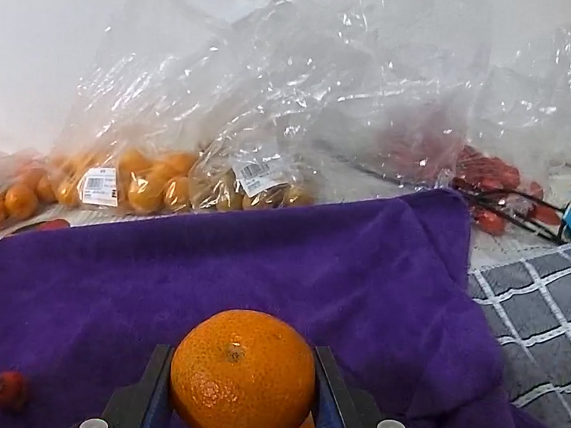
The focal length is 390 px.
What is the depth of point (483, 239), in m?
0.260
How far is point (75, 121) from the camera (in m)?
0.357
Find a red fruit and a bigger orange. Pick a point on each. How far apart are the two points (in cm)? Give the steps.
Red fruit: at (11, 384), depth ~ 18.1 cm
Bigger orange: at (243, 369), depth ~ 9.3 cm
Difference in the image plane ~ 13.8 cm
Depth difference = 18.1 - 9.3 = 8.8 cm
Straight-line distance = sqrt(difference in the image plane**2 + depth difference**2) = sqrt(13.8**2 + 8.8**2) = 16.4 cm
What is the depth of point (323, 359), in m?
0.103
